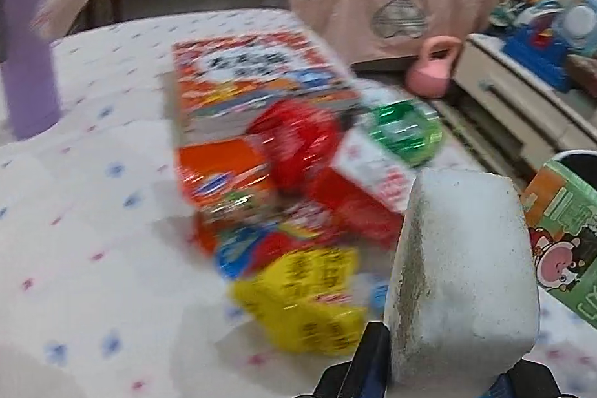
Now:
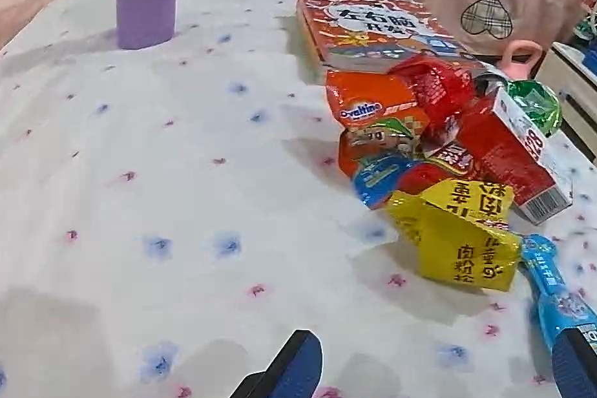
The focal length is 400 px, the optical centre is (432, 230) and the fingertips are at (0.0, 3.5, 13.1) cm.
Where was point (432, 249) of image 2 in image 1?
[280, 328]
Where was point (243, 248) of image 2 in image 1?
[122, 345]
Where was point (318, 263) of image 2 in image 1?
[185, 353]
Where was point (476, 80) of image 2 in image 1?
[341, 117]
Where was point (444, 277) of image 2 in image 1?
[300, 350]
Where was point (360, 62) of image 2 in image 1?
[221, 122]
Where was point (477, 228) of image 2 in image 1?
[313, 307]
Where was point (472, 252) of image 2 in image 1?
[316, 328]
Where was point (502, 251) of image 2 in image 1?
[345, 324]
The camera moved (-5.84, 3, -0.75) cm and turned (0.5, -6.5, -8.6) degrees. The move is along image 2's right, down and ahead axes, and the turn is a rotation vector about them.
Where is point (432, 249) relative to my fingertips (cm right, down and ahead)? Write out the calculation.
Match in image 1: (280, 328)
Lens distortion: too large to triangulate
Depth by eye ~ 19.2 cm
Right of the camera = (x - centre x) * depth / focal length = (432 - 432) * 19.2 / 400 = 0.0 cm
Down from the camera = (y - centre y) * depth / focal length = (249 - 230) * 19.2 / 400 = 0.9 cm
From the fingertips = (right, down, depth) - fingertips = (0.0, 0.9, 19.2) - (0.0, 3.5, 13.1) = (0.0, -2.6, 6.1) cm
Would the fingertips close on that exact spot? no
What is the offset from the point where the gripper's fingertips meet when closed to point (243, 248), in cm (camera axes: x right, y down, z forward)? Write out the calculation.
Match in image 1: (122, 345)
Lens distortion: too large to triangulate
Depth by eye ~ 18.1 cm
Right of the camera ~ -9.3 cm
Down from the camera ~ 0.9 cm
From the fingertips = (right, down, depth) - fingertips = (-9.3, 0.9, 18.1) - (0.0, 3.5, 13.1) = (-9.3, -2.6, 5.0) cm
Would the fingertips close on that exact spot? no
